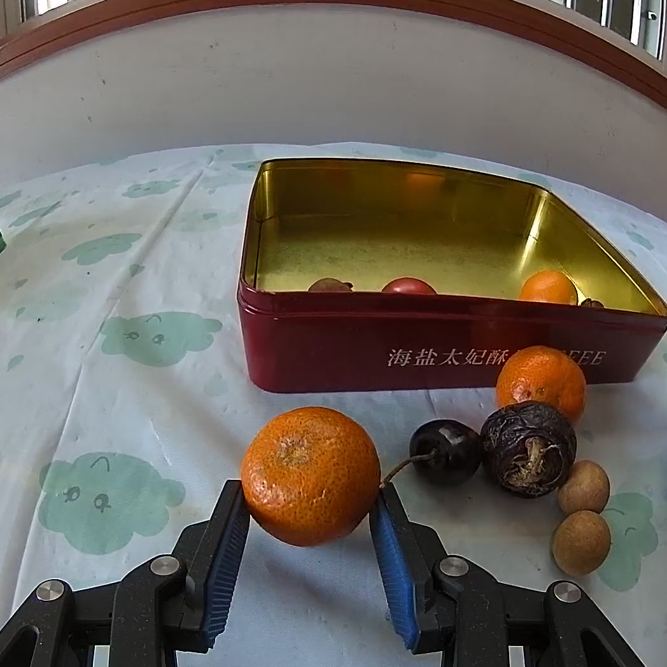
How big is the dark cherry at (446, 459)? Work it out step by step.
True span ≈ 2.5 cm
Edges: (446, 419), (446, 487)
Span in the image = 487 - 419 = 68 px
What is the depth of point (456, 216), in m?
0.284
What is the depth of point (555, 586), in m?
0.065
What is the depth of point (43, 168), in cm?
53.0
